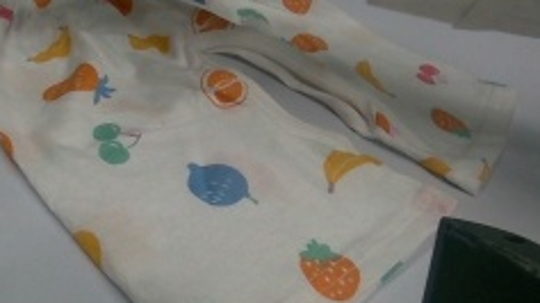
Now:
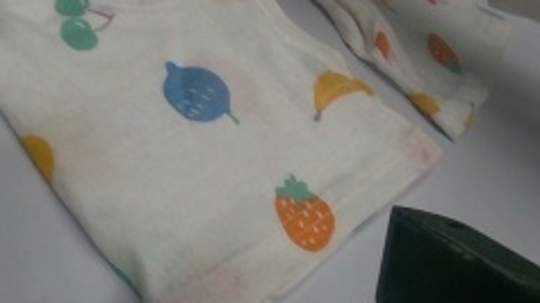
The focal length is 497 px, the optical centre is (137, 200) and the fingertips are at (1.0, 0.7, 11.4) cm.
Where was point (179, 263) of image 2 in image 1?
out of view
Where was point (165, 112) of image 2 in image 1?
[191, 202]
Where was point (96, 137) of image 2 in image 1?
[135, 227]
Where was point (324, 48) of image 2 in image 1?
[328, 134]
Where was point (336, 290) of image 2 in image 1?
out of view
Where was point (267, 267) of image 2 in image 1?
out of view
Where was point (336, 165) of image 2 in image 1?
[354, 227]
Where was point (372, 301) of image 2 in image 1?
out of view
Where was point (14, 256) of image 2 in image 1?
out of view
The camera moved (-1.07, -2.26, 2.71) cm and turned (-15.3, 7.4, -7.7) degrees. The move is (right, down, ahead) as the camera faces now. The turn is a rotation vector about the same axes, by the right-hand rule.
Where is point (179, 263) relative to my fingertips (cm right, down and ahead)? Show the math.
In image 1: out of view, so can't triangulate
Depth: about 14.7 cm
Right of the camera = (x - centre x) * depth / focal length = (179 - 137) * 14.7 / 497 = 1.2 cm
Down from the camera = (y - centre y) * depth / focal length = (263 - 200) * 14.7 / 497 = 1.9 cm
From the fingertips = (right, down, depth) - fingertips = (1.2, 1.9, 14.7) - (1.0, 0.7, 11.4) = (0.2, 1.2, 3.3) cm
Between the fingers? no
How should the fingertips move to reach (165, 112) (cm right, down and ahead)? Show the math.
In image 1: (191, 202)
Lens distortion: small
Without the rotation = (191, 202) rotated by (15.3, -7.4, 7.7) degrees = (136, 70)
Shift in y = 70 - 112 = -42 px
Pixels from centre = 70 - 200 = -130 px
Depth = (focal length * move down - pixels from centre * move ahead) / shift = (497 * (-2.26) - (-130) * 2.71) / (-42) = (-1123.22 - (-352.3)) / (-42) = -770.92 / (-42) = 18.4 cm
Right of the camera = (x - centre x) * depth / focal length = (165 - 137) * 18.4 / 497 = 1.0 cm
Down from the camera = (y - centre y) * depth / focal length = (112 - 200) * 18.4 / 497 = -3.3 cm
From the fingertips = (right, down, depth) - fingertips = (1.0, -3.3, 18.4) - (1.0, 0.7, 11.4) = (0.0, -4.0, 7.0) cm
Between the fingers? no
